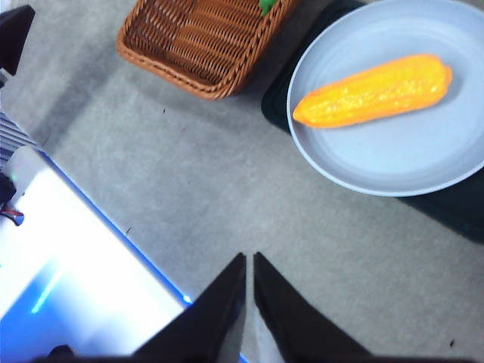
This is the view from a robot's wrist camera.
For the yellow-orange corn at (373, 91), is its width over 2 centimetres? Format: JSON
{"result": true}

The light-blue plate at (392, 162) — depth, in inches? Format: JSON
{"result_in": 12.5}

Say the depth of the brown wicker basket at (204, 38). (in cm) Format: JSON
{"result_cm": 44.6}

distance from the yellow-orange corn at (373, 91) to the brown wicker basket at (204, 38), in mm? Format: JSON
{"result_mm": 246}

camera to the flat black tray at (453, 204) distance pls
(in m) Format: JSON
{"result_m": 0.294}

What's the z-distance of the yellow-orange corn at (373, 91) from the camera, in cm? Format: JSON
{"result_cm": 30.1}

